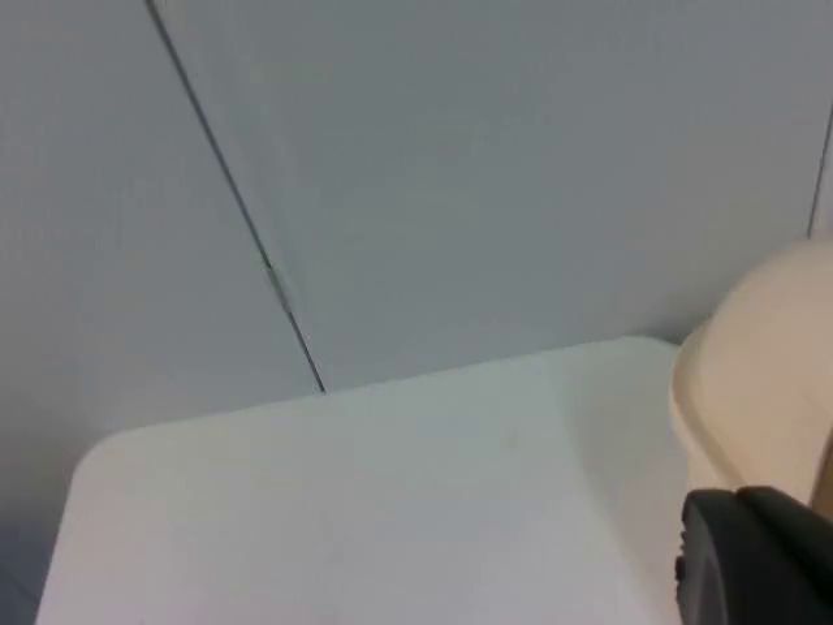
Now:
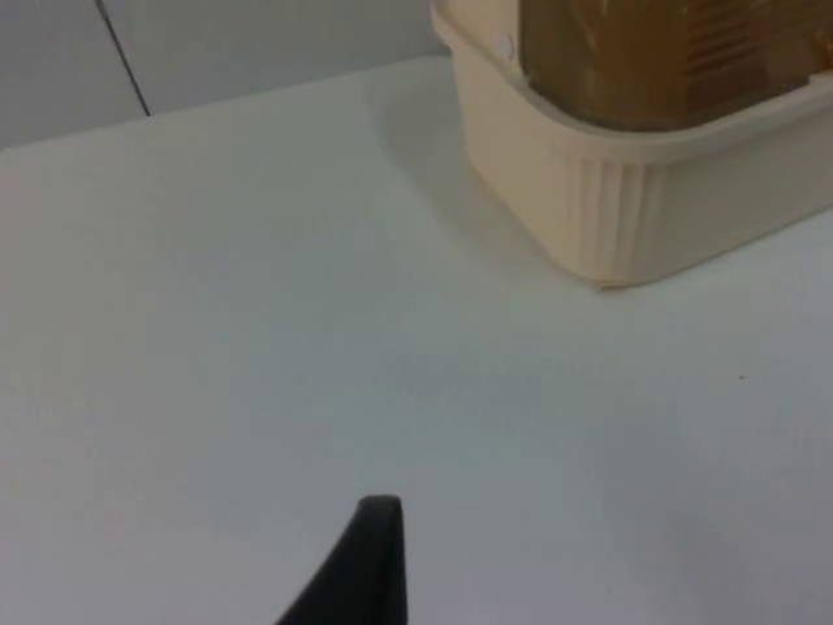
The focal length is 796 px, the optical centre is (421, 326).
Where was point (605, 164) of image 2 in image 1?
out of view
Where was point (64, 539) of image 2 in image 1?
out of view
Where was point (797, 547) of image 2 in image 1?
out of view
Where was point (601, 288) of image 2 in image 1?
out of view
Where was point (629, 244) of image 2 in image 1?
out of view
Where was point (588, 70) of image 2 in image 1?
out of view
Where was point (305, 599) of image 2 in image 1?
on the gripper
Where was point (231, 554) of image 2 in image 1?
out of view
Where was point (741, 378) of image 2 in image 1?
out of view
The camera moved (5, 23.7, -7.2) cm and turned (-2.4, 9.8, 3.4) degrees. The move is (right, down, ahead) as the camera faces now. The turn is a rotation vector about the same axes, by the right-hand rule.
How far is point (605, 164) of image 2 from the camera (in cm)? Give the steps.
Match in image 1: out of view, so can't triangulate
Depth by eye ~ 44.2 cm
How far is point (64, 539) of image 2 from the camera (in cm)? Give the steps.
Match in image 1: out of view, so can't triangulate
Depth by eye ~ 43.7 cm
